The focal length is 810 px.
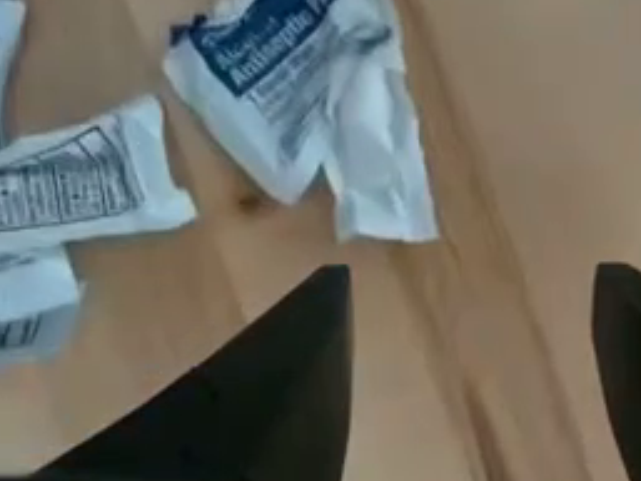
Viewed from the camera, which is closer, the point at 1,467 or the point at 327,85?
the point at 327,85

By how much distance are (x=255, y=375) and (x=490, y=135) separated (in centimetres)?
10.7

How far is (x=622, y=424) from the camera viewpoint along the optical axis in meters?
0.097

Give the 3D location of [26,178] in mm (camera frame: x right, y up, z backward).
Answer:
(-58, 13, -168)

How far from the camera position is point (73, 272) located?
0.171 meters

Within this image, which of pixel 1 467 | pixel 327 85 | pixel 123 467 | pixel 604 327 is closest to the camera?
pixel 123 467

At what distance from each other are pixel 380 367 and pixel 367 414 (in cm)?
1.1

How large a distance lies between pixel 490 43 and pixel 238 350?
107mm

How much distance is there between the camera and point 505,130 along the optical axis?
16.7 cm

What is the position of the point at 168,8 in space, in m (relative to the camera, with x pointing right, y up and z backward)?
(-0.030, 0.047, -0.165)

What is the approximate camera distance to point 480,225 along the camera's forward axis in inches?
6.74

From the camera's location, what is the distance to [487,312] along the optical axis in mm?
174

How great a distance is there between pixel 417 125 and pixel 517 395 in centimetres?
6.3

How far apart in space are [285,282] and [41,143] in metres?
0.056

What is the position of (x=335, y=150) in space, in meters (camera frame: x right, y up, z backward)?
(0.003, 0.018, -0.164)

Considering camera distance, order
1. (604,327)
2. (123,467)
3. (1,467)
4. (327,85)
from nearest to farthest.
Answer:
1. (123,467)
2. (604,327)
3. (327,85)
4. (1,467)

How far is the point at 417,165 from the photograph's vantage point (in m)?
0.167

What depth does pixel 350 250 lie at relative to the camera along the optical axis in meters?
0.173

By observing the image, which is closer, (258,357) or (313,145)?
(258,357)

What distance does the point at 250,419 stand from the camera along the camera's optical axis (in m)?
0.068

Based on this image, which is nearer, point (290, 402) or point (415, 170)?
point (290, 402)

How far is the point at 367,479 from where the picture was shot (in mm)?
182

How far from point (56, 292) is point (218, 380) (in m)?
0.106
